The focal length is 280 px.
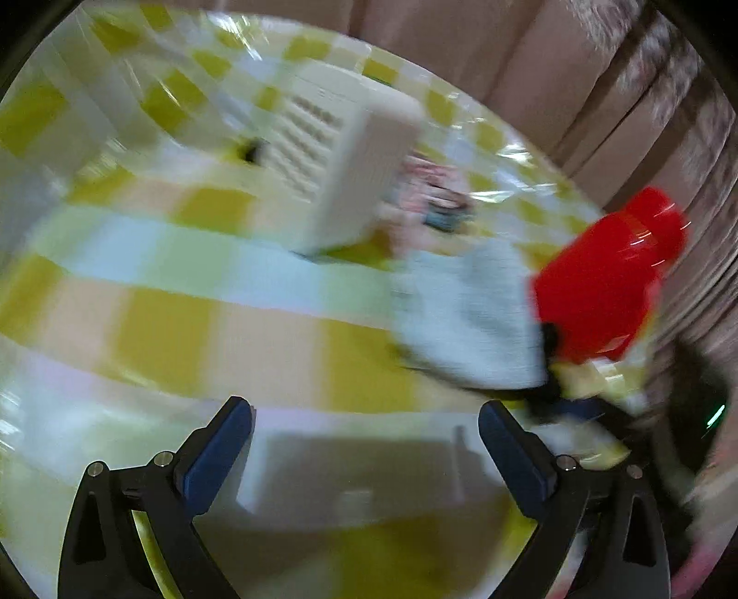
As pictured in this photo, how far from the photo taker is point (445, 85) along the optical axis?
1.103ft

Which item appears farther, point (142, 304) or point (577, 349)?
point (577, 349)

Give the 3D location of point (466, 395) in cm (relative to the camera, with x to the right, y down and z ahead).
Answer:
(6.4, 5.0, 16.7)

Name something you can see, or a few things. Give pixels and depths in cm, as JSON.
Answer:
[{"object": "white sock", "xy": [466, 322], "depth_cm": 17.3}]

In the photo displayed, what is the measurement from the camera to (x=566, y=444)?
18.0 centimetres

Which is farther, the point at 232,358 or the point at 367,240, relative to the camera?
the point at 367,240

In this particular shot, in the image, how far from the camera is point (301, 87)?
13.0cm

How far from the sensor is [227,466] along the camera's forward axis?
81 millimetres

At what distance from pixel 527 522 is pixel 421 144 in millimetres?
451

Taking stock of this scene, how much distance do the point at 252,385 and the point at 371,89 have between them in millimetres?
149

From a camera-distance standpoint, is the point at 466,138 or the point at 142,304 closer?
the point at 142,304

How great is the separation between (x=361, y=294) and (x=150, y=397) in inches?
5.37

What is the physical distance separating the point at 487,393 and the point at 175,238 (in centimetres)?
22.7

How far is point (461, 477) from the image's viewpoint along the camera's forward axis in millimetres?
130

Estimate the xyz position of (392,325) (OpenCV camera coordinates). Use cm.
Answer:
(1.7, 0.7, 17.8)

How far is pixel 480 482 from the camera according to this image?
132 mm

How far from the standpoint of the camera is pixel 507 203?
420mm

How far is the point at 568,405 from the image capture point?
0.179 meters
